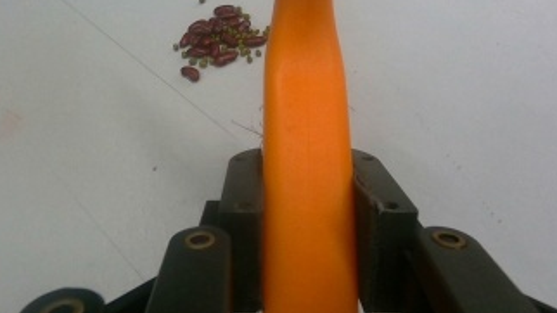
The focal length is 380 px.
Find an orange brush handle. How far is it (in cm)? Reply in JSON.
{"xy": [310, 272], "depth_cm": 8.1}
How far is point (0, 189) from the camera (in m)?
0.227
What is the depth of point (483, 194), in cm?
20.6
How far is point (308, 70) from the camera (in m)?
0.095
